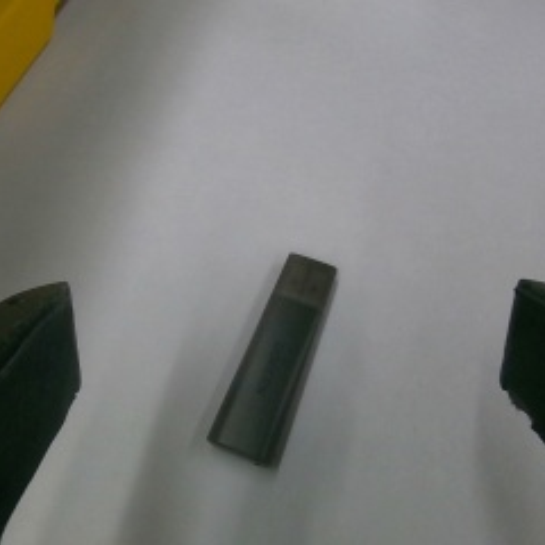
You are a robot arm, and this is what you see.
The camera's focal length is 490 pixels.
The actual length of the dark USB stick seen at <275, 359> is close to 2.4 inches.
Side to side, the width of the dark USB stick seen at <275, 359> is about 0.7 inches.
